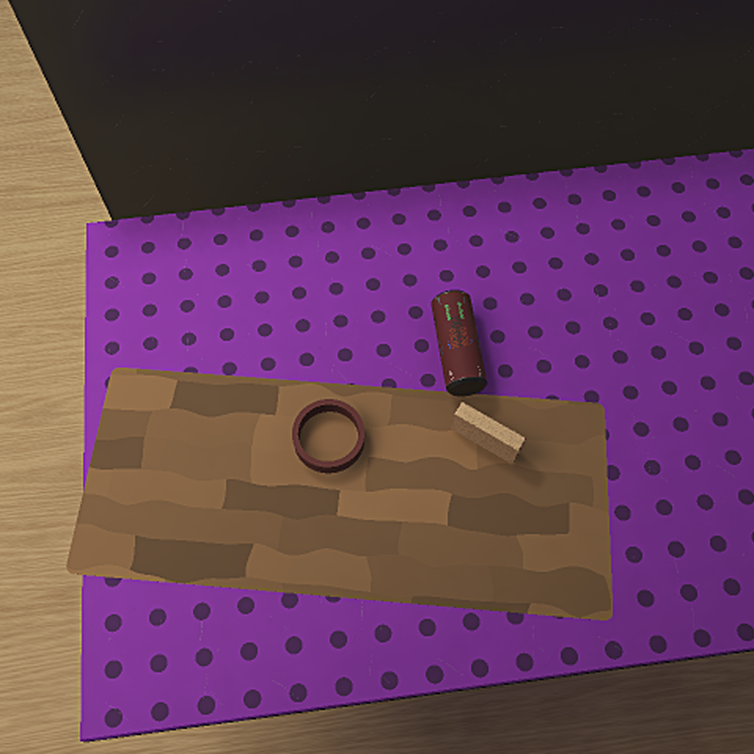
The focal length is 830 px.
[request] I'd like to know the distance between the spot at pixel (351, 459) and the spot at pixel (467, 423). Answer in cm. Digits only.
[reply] 15
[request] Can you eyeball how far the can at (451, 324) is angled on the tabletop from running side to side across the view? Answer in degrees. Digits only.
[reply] 83
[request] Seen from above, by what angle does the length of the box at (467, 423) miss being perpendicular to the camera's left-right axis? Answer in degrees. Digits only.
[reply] 59
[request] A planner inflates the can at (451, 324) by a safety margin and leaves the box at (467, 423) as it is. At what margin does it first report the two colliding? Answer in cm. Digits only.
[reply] 3
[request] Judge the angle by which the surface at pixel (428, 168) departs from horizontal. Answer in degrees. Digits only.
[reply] 90
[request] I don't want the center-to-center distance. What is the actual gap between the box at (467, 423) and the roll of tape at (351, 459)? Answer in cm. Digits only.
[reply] 11
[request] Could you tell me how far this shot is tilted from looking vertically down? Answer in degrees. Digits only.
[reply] 25
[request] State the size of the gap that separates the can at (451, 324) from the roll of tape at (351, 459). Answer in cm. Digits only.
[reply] 12
